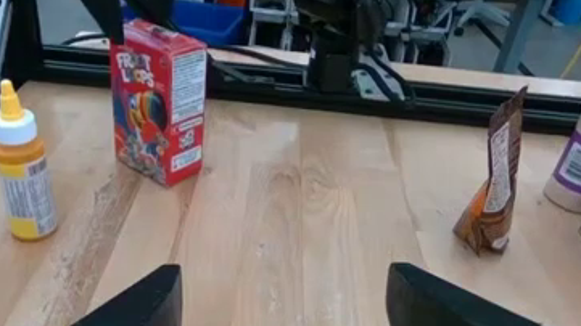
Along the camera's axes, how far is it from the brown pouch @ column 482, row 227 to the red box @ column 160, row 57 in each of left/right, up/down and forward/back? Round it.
left: 25 centimetres; up: 13 centimetres; forward: 0 centimetres
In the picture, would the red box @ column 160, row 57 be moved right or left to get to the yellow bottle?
left
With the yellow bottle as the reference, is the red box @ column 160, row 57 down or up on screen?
up
